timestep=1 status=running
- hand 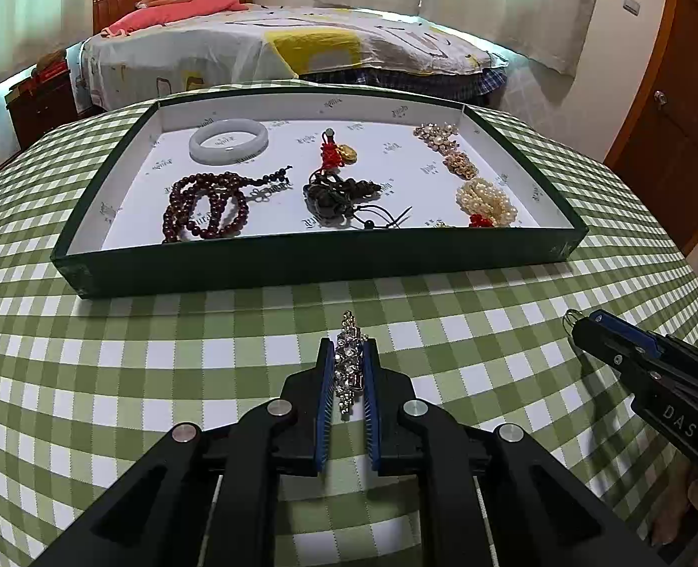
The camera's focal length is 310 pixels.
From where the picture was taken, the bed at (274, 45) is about 0.358 m away.
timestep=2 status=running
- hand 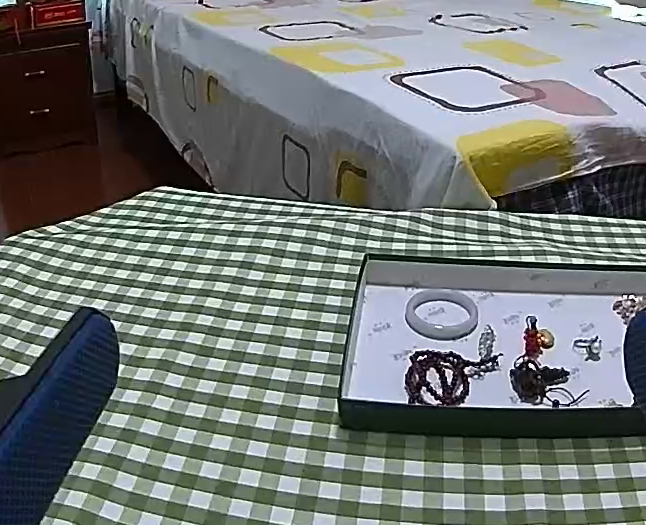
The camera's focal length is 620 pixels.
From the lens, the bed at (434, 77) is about 1.041 m away.
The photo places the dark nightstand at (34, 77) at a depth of 2.008 m.
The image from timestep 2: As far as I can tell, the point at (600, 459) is 0.426 m from the camera.
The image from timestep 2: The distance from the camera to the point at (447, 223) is 0.757 m.
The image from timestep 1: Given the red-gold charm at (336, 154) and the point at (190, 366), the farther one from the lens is the red-gold charm at (336, 154).
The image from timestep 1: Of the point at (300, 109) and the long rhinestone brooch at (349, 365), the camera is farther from the point at (300, 109).
